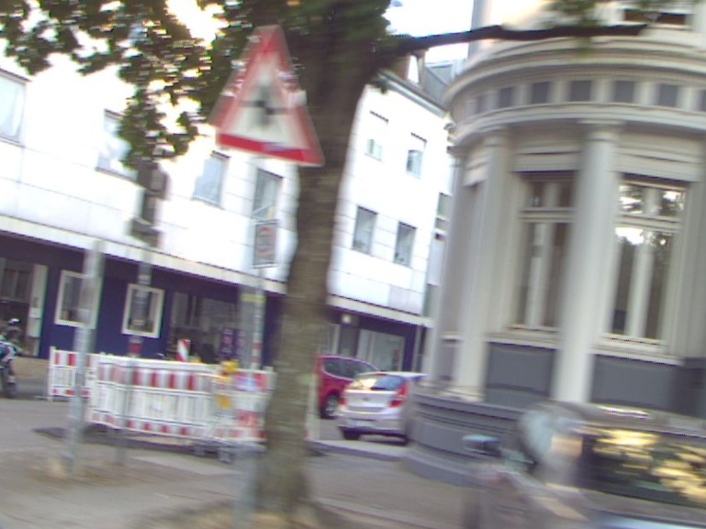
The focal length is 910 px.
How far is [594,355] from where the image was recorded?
35.8 ft

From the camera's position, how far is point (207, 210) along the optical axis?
26316 mm

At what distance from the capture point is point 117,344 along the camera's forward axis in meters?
24.1

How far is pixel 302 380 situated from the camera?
23.2 ft

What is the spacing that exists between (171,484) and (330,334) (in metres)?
2.81

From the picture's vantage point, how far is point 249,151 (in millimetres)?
5339

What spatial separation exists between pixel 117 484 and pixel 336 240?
3.28 m

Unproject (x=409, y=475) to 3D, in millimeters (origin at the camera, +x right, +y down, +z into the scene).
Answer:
(757, 2732, 11958)

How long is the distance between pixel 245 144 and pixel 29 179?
1806 cm

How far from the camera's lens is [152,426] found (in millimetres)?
12554

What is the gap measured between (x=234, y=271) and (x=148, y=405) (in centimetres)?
1456

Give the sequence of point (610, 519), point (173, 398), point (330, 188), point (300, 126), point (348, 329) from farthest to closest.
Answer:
1. point (348, 329)
2. point (173, 398)
3. point (330, 188)
4. point (300, 126)
5. point (610, 519)

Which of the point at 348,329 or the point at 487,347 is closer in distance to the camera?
the point at 487,347

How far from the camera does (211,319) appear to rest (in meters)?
29.1

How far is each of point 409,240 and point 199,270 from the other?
12425 millimetres

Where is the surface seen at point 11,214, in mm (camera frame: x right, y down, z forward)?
(-7844, -1047, 21600)

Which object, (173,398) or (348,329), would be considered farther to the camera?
(348,329)

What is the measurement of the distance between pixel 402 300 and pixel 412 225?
8.90ft

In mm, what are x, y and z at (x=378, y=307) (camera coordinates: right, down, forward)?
(886, 1411, 30298)

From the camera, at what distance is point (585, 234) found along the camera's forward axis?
36.1ft

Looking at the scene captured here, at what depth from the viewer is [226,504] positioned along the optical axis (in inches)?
316

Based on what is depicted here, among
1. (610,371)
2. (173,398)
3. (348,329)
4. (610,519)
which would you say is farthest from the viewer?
(348,329)

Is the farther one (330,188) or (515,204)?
(515,204)
